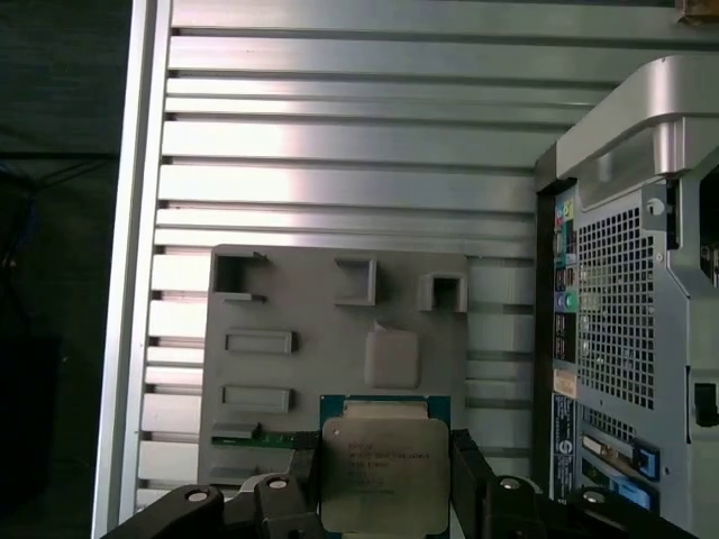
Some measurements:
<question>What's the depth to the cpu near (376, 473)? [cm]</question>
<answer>Roughly 15 cm.</answer>
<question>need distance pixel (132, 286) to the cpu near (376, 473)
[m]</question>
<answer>Straight line: 0.32 m.</answer>
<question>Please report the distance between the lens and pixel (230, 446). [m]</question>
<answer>0.34 m from the camera.</answer>
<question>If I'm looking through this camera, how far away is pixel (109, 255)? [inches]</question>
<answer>51 in.</answer>
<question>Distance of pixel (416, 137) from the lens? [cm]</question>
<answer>The camera is 39 cm from pixel (416, 137).</answer>
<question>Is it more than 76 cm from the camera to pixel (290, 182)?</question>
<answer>No</answer>
